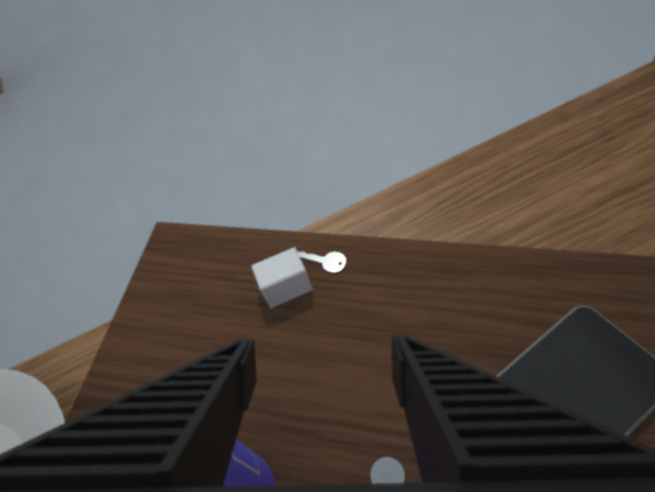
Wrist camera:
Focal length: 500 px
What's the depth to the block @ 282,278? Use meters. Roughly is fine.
0.38m
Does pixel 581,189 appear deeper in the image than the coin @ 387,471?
Yep
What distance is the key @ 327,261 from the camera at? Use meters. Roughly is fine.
0.42m
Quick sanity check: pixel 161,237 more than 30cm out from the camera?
Yep
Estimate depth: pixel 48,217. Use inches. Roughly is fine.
58in
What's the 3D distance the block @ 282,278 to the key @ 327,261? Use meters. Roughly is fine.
0.05m
